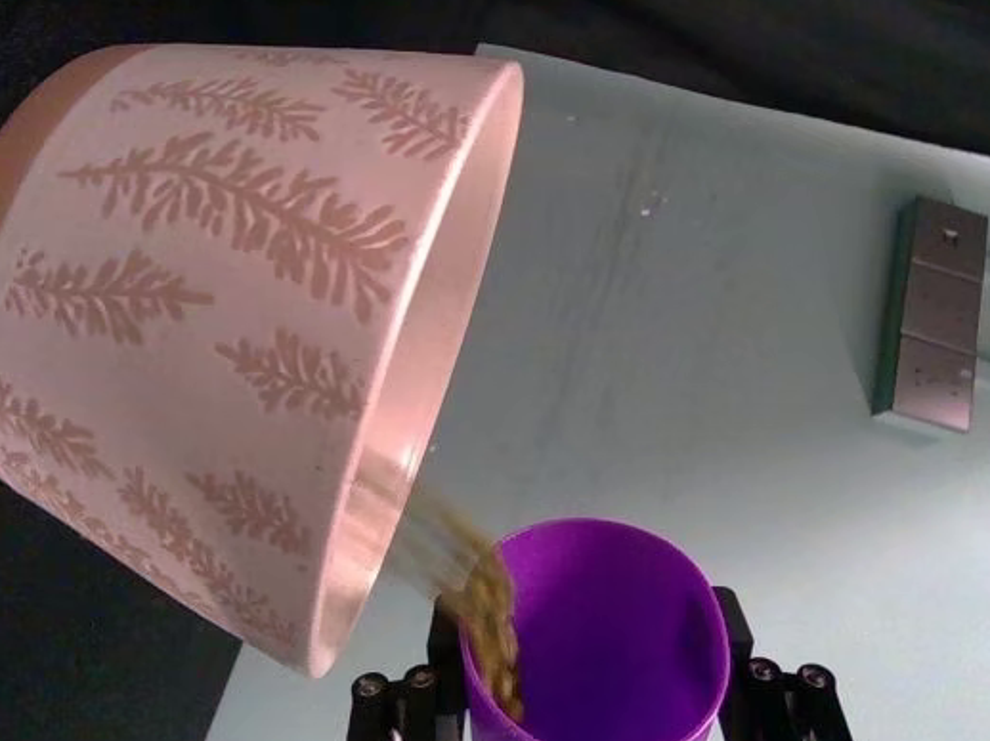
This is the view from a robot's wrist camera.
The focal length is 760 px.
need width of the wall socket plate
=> A gripper closing on the wall socket plate needs an opening of about 9.4 cm.
